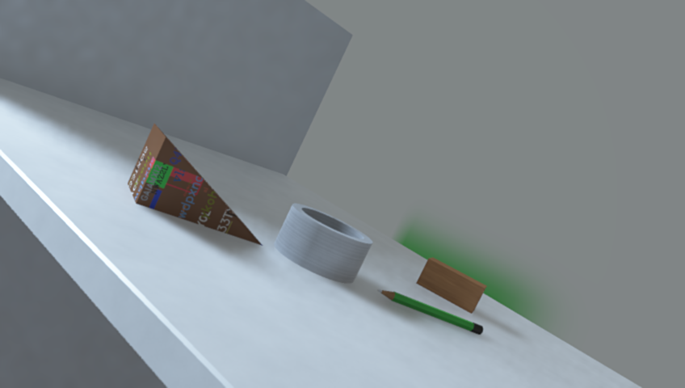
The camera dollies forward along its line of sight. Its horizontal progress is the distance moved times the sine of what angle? 85 degrees
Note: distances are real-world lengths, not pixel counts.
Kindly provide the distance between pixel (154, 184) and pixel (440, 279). 16.4 in
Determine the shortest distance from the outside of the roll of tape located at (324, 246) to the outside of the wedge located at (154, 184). 0.7 in
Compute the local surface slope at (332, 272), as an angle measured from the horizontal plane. 90 degrees
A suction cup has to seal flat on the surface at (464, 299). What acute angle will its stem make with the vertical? 90 degrees
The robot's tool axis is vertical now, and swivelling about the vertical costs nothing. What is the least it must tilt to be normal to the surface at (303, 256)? 90 degrees
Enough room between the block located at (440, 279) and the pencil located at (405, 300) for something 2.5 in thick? yes
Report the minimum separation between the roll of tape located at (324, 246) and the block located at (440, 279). 6.4 in
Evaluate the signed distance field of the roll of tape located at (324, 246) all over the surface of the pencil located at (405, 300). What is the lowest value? 1.1 in
